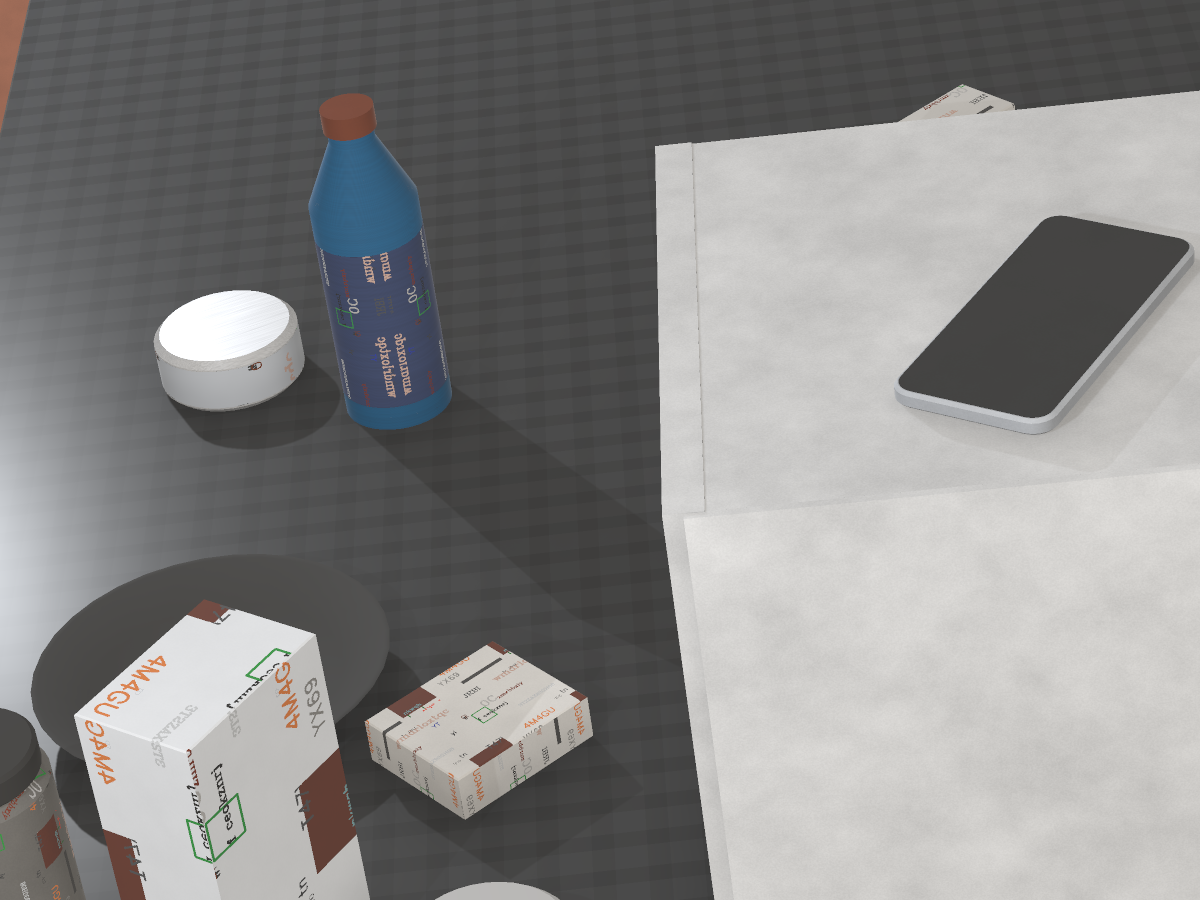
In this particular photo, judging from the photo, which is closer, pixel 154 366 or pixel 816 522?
pixel 816 522

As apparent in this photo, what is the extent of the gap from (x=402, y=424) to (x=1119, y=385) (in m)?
0.667

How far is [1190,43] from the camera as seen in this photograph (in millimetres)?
2357

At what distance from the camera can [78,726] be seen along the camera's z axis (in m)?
1.594

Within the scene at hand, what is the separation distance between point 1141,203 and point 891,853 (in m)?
0.311

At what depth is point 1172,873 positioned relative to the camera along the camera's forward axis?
5.152 feet

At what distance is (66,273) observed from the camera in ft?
7.501

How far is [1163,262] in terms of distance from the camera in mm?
1569

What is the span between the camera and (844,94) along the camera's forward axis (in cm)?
235.6

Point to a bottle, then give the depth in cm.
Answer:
(376, 274), 203.6 cm

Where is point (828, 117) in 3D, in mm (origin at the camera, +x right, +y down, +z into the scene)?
(145, -212, 2334)

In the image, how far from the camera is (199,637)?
1626mm

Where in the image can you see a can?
[229, 350]

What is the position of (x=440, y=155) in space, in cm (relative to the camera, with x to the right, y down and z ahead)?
(-10.2, -18.9, 235.4)

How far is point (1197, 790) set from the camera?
1.545 metres

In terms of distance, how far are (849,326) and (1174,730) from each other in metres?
0.220

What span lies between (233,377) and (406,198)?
16.6cm

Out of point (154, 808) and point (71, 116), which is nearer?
point (154, 808)

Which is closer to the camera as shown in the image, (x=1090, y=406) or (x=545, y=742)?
(x=1090, y=406)
